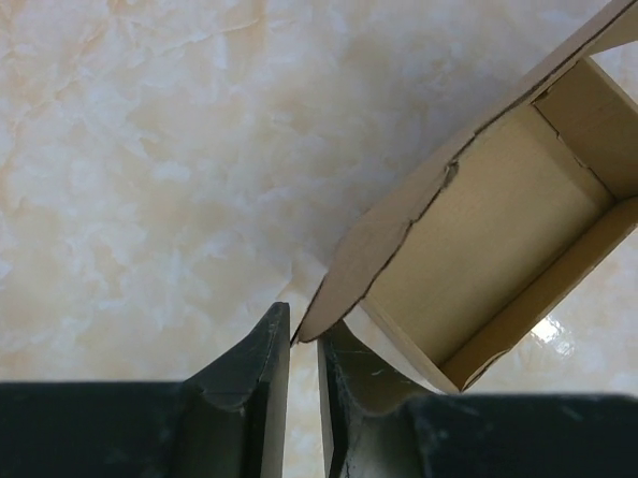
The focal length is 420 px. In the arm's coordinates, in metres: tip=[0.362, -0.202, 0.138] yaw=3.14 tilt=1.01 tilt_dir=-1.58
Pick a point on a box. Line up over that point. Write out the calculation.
Box: at (464, 257)
Going straight down, the gripper lands at: (304, 315)
Error right in the image ≈ 0.105 m
Error up in the image ≈ 0.036 m
Image right, in the arm's axes = (cos(yaw), sin(yaw)) = (cos(3.14), sin(3.14)) = (-1.000, 0.002)
Image up, in the arm's axes = (-sin(yaw), cos(yaw)) = (-0.002, -1.000)
Move = error right × image right + error up × image up = 0.105 × (-1.000, 0.002) + 0.036 × (-0.002, -1.000) = (-0.105, -0.036) m
Goal = tip + move = (0.362, -0.202) + (-0.105, -0.036) = (0.257, -0.238) m
Length of the move = √((-0.105)² + (-0.036)²) = 0.111 m
Lined up before the move (within 0.02 m)? 0.111 ≥ 0.02, so no
